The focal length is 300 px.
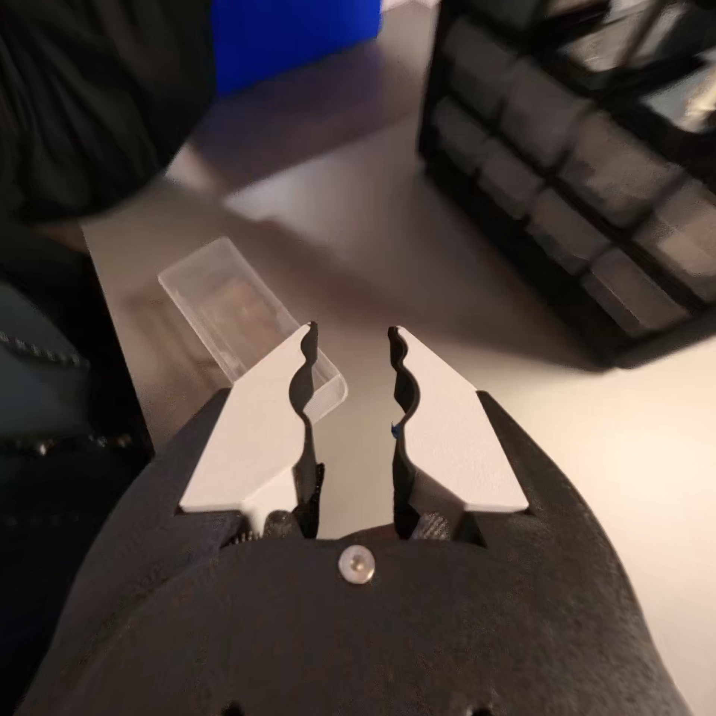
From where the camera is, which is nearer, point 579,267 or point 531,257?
point 579,267

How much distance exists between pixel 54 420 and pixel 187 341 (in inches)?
4.23

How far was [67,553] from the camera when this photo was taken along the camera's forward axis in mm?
195

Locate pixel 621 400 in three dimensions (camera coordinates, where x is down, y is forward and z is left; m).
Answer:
(0.030, 0.213, -0.187)

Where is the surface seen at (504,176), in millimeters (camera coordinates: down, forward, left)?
(-138, 229, -112)

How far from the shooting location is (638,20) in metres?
0.133

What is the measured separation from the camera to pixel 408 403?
0.104 metres

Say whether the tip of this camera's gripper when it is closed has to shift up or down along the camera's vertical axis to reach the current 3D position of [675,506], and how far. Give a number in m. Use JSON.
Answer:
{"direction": "down", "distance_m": 0.108}

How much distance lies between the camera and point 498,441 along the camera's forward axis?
7.9 cm

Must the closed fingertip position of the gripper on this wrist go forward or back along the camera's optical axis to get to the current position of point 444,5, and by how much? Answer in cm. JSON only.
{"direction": "forward", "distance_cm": 4.8}

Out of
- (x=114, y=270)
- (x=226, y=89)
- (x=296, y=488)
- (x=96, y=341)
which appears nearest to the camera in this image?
(x=296, y=488)

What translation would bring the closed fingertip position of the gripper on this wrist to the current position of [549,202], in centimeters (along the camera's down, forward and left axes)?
(-9.3, 5.5, -13.4)

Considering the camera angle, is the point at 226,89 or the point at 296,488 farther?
the point at 226,89

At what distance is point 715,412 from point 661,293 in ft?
0.370

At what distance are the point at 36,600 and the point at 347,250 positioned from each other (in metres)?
0.311

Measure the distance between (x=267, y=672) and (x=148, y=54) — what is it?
0.332 m

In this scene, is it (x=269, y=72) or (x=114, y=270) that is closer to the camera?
(x=114, y=270)

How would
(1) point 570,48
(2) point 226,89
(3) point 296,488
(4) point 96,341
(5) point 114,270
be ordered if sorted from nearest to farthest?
(3) point 296,488
(1) point 570,48
(5) point 114,270
(4) point 96,341
(2) point 226,89

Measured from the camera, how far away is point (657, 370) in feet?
0.722

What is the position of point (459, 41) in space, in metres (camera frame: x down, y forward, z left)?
(-0.217, 0.206, -0.069)

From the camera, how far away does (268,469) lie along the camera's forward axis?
0.228 ft

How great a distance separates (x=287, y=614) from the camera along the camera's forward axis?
4.5 centimetres

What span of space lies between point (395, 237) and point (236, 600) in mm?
274

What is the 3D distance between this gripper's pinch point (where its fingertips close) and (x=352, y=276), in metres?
0.119

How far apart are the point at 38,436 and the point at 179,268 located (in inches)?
6.18

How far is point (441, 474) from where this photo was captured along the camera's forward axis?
2.75 inches

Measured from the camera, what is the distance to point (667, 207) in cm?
15.3
